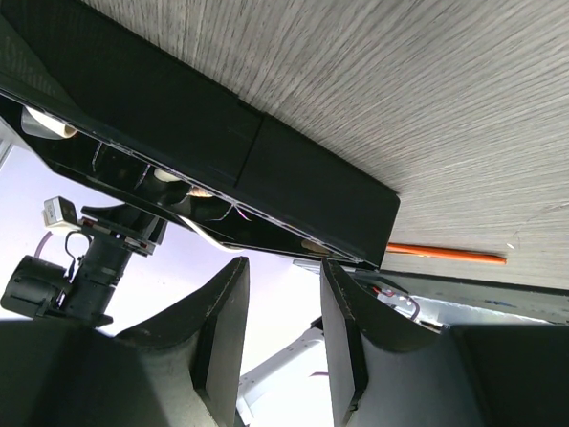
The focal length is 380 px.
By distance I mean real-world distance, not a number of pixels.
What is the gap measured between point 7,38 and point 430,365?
189 mm

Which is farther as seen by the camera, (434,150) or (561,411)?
(434,150)

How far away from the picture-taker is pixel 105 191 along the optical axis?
0.437 m

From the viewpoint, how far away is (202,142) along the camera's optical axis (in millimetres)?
184

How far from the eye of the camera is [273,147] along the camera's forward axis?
0.201m

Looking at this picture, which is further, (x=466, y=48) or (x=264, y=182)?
(x=264, y=182)

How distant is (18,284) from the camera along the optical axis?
0.470 m

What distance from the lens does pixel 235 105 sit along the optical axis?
0.634 ft

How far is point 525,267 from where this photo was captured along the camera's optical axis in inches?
11.28

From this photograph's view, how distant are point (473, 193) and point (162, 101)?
0.166 meters

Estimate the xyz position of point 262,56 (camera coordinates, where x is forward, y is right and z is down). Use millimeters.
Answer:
(153, -9, -64)

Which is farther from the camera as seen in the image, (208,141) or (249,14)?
(208,141)

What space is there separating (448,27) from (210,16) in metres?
0.086

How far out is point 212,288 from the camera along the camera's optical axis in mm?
104

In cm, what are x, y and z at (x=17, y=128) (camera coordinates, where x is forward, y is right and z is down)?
(24.2, -17.2, -5.5)

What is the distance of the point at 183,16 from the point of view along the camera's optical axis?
0.484 feet

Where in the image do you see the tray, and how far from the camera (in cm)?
[222,129], 18.9 cm

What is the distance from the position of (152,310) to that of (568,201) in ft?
2.869
